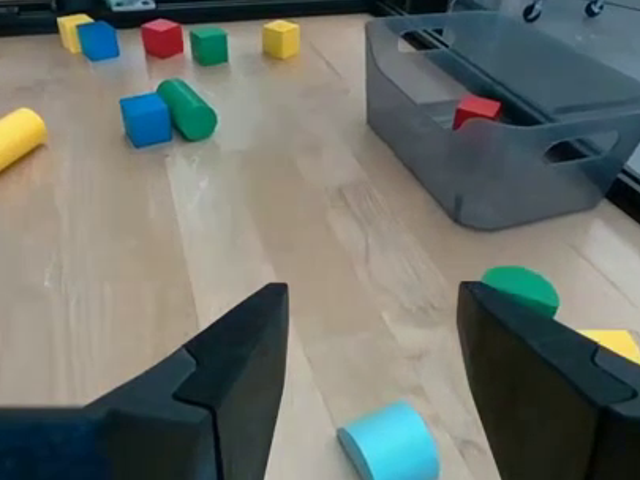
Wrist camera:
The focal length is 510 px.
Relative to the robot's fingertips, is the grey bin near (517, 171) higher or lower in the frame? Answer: The grey bin near (517, 171) is higher in the frame.
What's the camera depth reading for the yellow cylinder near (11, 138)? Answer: It's roughly 0.362 metres from the lens.
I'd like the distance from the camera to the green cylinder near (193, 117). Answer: I'd say 0.400 metres.
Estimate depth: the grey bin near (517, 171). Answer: It's 0.308 metres away.
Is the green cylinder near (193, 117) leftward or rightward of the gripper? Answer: I'm going with left.
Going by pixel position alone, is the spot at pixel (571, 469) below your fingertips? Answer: Yes.
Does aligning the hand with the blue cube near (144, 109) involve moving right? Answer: no
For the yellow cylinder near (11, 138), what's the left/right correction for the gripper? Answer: Around 0.234 metres to the left.
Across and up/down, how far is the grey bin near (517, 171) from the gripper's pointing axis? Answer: You'd move 0.106 metres to the right and 0.028 metres down.
